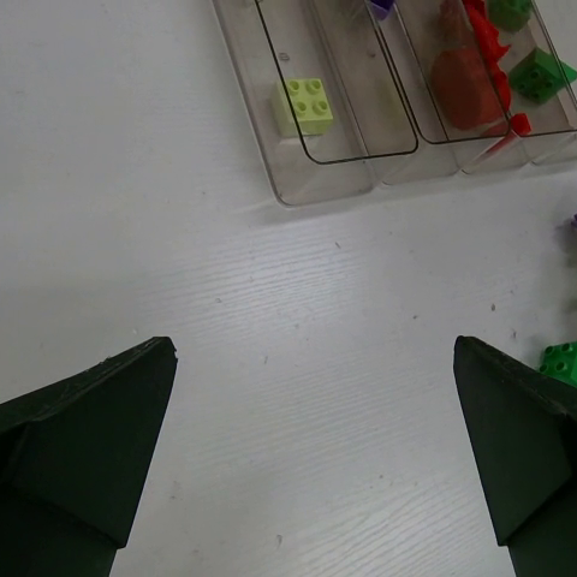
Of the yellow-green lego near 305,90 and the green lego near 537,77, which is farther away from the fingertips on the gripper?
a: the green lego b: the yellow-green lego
a
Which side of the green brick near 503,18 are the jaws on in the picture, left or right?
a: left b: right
a
